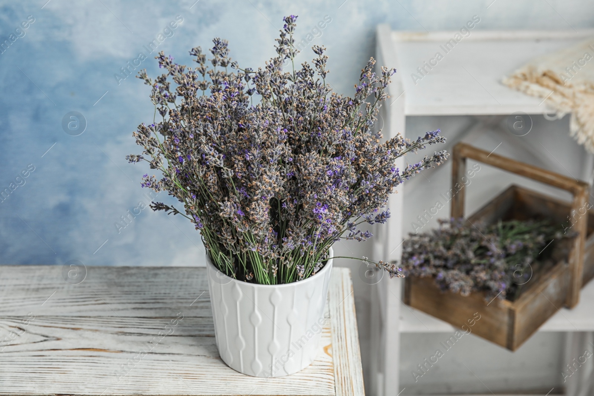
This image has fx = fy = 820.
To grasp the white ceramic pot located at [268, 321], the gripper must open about 11 centimeters.
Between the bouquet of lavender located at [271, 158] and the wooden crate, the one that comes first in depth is the bouquet of lavender.
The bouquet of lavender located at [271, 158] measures 26 centimeters across.
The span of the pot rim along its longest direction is 13 centimeters.
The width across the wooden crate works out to 22 centimeters.
